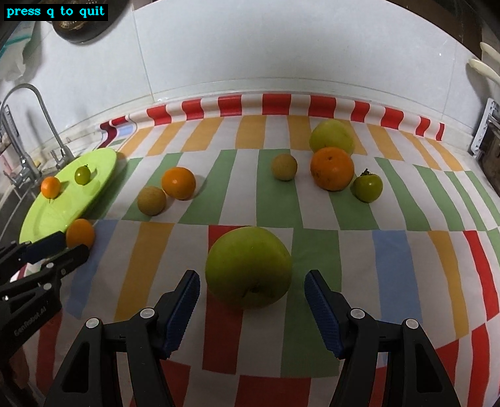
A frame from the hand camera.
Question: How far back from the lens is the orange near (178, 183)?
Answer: Looks like 6.9 inches.

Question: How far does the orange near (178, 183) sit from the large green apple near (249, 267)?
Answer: They're about 4.6 inches apart.

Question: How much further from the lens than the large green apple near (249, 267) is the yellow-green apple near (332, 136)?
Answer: That's about 3.7 inches.

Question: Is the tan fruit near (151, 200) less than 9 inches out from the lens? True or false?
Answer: true

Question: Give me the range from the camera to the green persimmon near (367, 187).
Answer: I'd say 6.2 inches.

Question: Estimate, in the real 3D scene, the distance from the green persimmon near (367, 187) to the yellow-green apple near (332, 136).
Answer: It's about 2.5 inches.

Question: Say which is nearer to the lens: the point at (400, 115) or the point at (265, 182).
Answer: I'd say the point at (265, 182).

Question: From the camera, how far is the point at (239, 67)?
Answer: About 10.9 inches.

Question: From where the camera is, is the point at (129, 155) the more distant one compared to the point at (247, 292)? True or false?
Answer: true

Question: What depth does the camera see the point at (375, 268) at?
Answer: 4.9 inches or so.

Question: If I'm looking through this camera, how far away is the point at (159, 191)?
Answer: Approximately 6.9 inches.

